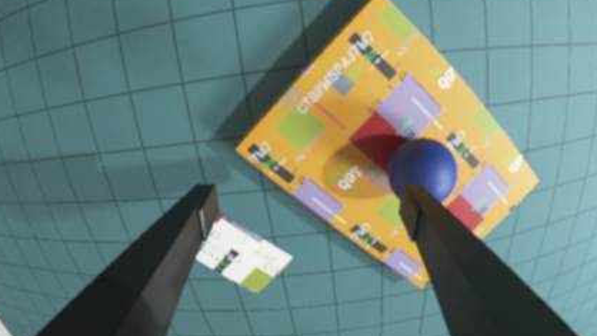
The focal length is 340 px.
Q: how far do my fingers have to go to hit the card @ [242, 254], each way
Answer in centimeters. No need to be exact. Return JSON. Positive means right and up and forward.
A: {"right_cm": -5, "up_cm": -10, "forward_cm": 8}
Q: how far do my fingers have to go to hit the ball @ [423, 168], each way
Answer in centimeters. No need to be exact. Return JSON. Use signs: + is right and up and forward.
A: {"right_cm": 6, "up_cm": 1, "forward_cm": 2}
